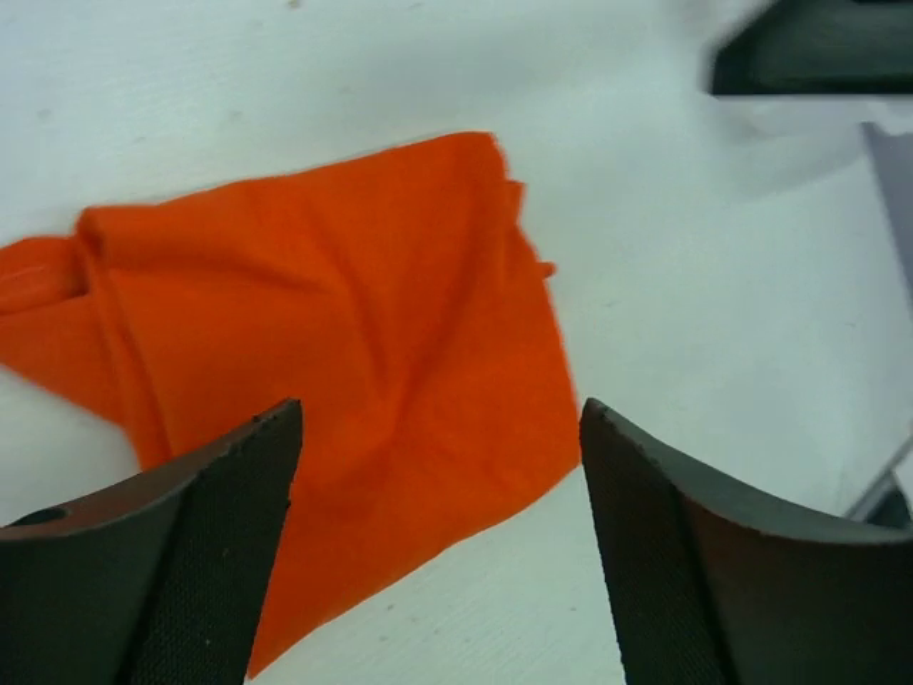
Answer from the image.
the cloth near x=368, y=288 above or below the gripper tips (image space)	above
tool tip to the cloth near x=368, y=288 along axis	11cm
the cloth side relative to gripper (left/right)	left
